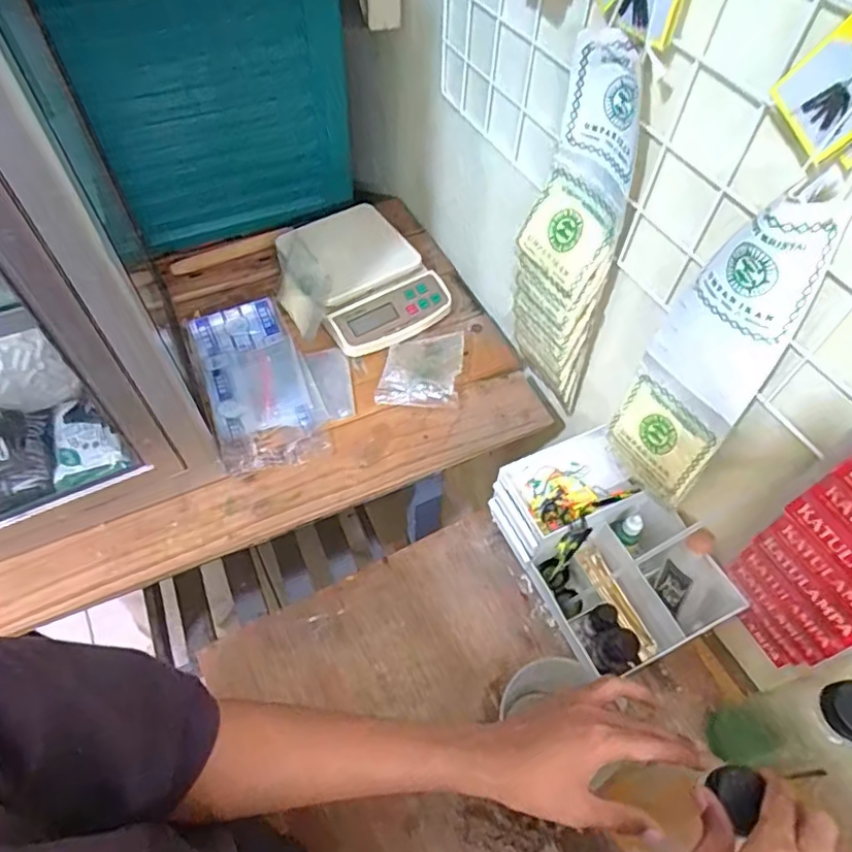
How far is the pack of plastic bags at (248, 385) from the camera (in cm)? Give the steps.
Endpoints: (239, 305), (284, 464)
True span ≈ 19.5 cm
Span in pixels = sqrt((284 - 239)^2 + (464 - 305)^2) = 165 px
Focal length ≈ 590 px
Depth = focal length * true span / span in pixels = 590 * 19.5 / 165 = 69.7 cm
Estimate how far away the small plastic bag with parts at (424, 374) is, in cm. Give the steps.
Endpoints: (383, 369), (462, 369)
True span ≈ 9.5 cm
Span in pixels = 462 - 383 = 79 px
Depth = focal length * true span / span in pixels = 590 * 9.5 / 79 = 70.9 cm
